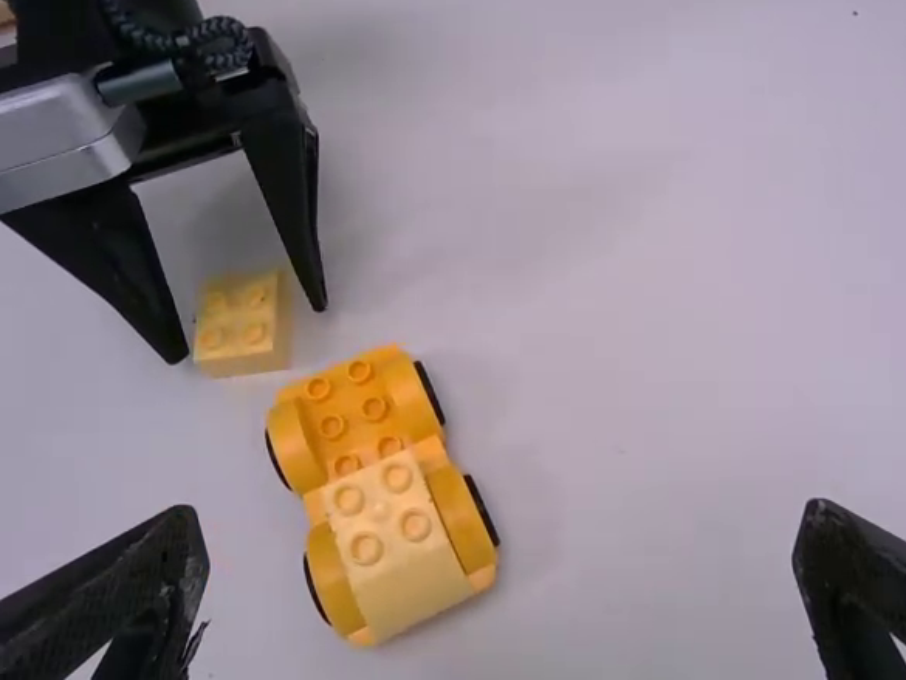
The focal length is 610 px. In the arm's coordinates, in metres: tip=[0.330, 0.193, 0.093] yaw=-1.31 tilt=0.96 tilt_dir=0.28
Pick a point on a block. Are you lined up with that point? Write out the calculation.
Block: at (245, 312)
Going straight down, the gripper lands at: (511, 601)
Gap right in the image ≈ -0.106 m
Gap up in the image ≈ 0.104 m
Image right, in the arm's axes = (cos(yaw), sin(yaw)) = (cos(-1.31), sin(-1.31)) = (0.258, -0.966)
Image up, in the arm's axes = (-sin(yaw), cos(yaw)) = (0.966, 0.258)
Move = gap right × image right + gap up × image up = -0.106 × (0.258, -0.966) + 0.104 × (0.966, 0.258) = (0.073, 0.129) m
Target = tip + move = (0.330, 0.193) + (0.073, 0.129) = (0.403, 0.322) m
Length of the move = √(0.073² + 0.129²) = 0.148 m
Lined up (within 0.02 m)? 0.148 ≥ 0.02, so no
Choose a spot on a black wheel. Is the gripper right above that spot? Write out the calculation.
Black wheel: at (470, 482)
Going straight down, the gripper lands at: (511, 601)
Gap right in the image ≈ -0.014 m
Gap up in the image ≈ 0.036 m
Image right, in the arm's axes = (cos(yaw), sin(yaw)) = (cos(-1.31), sin(-1.31)) = (0.258, -0.966)
Image up, in the arm's axes = (-sin(yaw), cos(yaw)) = (0.966, 0.258)
Move = gap right × image right + gap up × image up = -0.014 × (0.258, -0.966) + 0.036 × (0.966, 0.258) = (0.031, 0.023) m
Target = tip + move = (0.330, 0.193) + (0.031, 0.023) = (0.361, 0.216) m
Length of the move = √(0.031² + 0.023²) = 0.039 m
Lined up (within 0.02 m)? 0.039 ≥ 0.02, so no
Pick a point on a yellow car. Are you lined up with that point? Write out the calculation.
Yellow car: at (404, 541)
Going straight down, the gripper lands at: (511, 601)
Gap right in the image ≈ -0.032 m
Gap up in the image ≈ 0.014 m
Image right, in the arm's axes = (cos(yaw), sin(yaw)) = (cos(-1.31), sin(-1.31)) = (0.258, -0.966)
Image up, in the arm's axes = (-sin(yaw), cos(yaw)) = (0.966, 0.258)
Move = gap right × image right + gap up × image up = -0.032 × (0.258, -0.966) + 0.014 × (0.966, 0.258) = (0.005, 0.035) m
Target = tip + move = (0.330, 0.193) + (0.005, 0.035) = (0.335, 0.228) m
Length of the move = √(0.005² + 0.035²) = 0.035 m
Lined up (within 0.02 m)? 0.035 ≥ 0.02, so no
